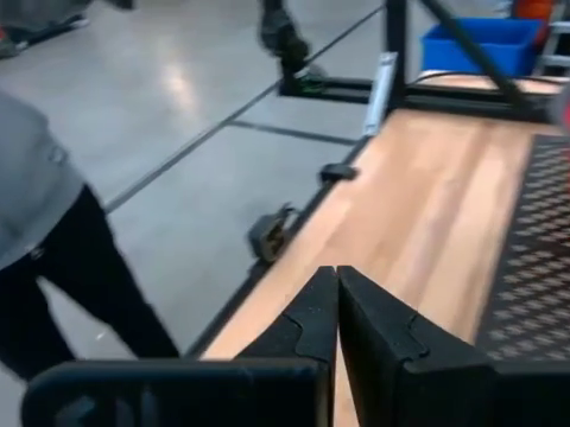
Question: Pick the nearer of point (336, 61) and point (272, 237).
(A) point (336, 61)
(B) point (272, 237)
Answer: B

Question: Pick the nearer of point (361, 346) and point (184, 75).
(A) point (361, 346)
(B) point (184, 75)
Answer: A

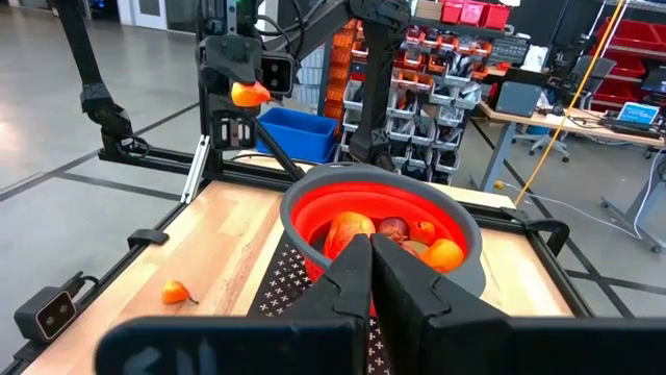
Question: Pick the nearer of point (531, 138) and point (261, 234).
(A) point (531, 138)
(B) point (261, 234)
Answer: B

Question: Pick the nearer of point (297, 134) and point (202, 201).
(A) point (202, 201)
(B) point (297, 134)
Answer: A

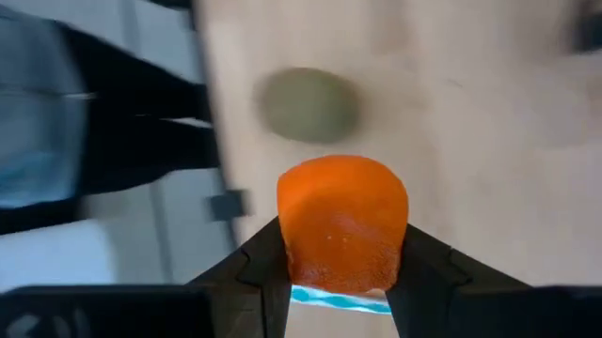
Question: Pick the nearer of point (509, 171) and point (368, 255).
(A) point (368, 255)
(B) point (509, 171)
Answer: A

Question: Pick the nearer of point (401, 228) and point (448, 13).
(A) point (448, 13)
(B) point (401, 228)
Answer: B

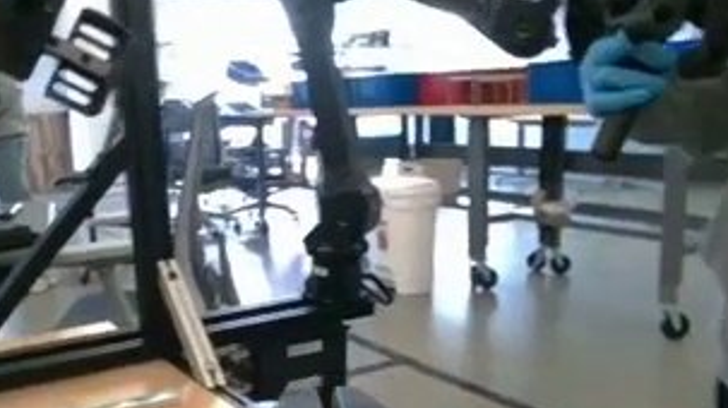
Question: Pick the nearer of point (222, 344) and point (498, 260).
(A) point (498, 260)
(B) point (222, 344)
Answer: B

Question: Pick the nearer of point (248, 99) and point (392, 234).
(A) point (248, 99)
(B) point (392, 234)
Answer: B

